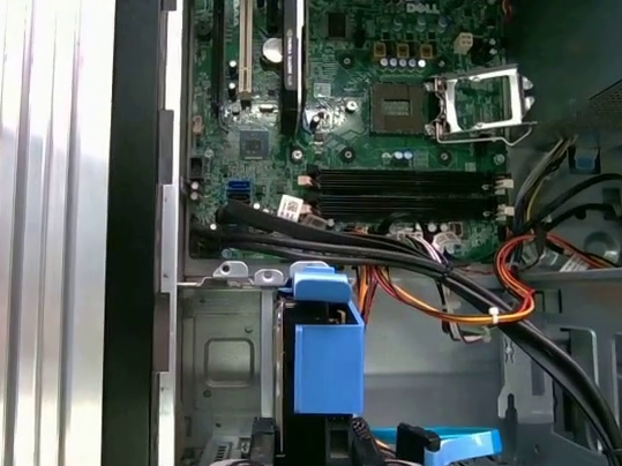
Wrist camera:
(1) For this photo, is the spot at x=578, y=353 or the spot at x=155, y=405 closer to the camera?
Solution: the spot at x=155, y=405
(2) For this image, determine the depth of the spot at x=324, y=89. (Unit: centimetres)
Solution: roughly 35.8 cm
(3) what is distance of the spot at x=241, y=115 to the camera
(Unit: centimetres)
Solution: roughly 34.8 cm
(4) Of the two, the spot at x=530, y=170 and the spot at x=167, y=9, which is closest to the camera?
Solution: the spot at x=167, y=9
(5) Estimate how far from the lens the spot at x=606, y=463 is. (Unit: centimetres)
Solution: roughly 25.5 cm
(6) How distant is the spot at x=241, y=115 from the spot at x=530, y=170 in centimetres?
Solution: roughly 23.3 cm
